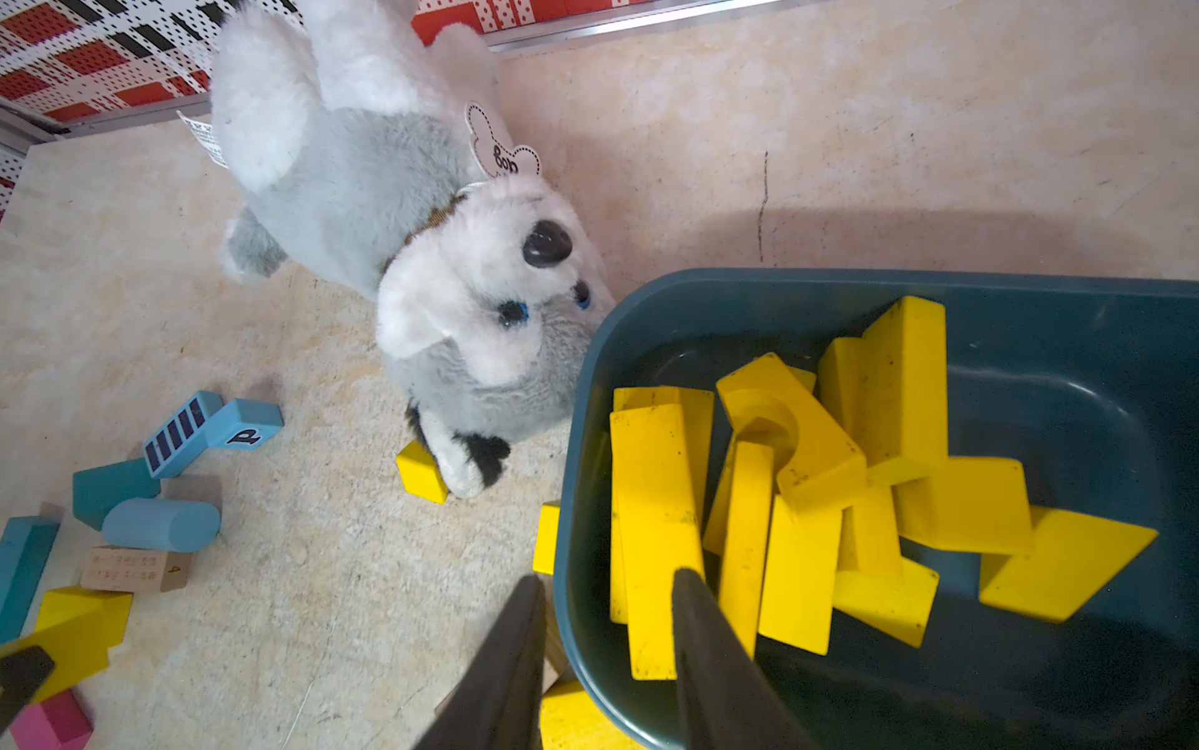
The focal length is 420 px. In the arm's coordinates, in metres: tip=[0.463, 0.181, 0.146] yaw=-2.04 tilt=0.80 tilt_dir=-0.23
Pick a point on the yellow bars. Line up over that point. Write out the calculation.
Yellow bars: pixel (655, 519)
Going straight down, the gripper lands at: (648, 570)
Gap right in the image ≈ 0.003 m
Gap up in the image ≈ 0.017 m
Image right, in the arm's axes = (cos(yaw), sin(yaw)) = (cos(-2.04), sin(-2.04)) = (-0.452, -0.892)
Image up, in the arm's axes = (-sin(yaw), cos(yaw)) = (0.892, -0.452)
Move = gap right × image right + gap up × image up = 0.003 × (-0.452, -0.892) + 0.017 × (0.892, -0.452) = (0.014, -0.010) m
Goal = tip + move = (0.463, 0.181) + (0.014, -0.010) = (0.477, 0.171) m
Length of the move = √(0.014² + (-0.010)²) = 0.017 m
Lined up before moving (within 0.02 m)? 0.017 < 0.02, so yes
